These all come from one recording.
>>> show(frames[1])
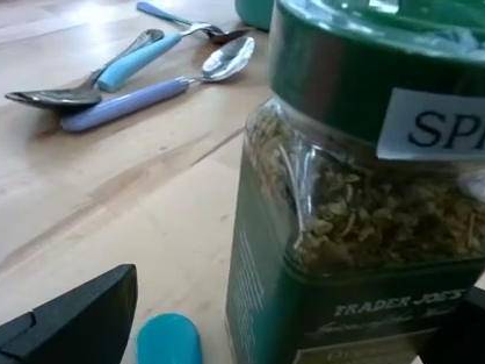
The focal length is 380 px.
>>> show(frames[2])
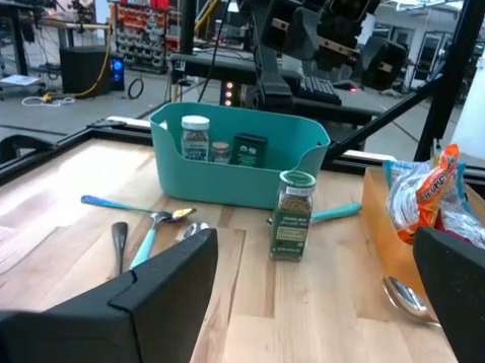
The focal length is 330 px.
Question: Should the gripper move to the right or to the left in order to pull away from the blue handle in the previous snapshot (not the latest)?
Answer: right

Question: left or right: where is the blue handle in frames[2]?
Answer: right

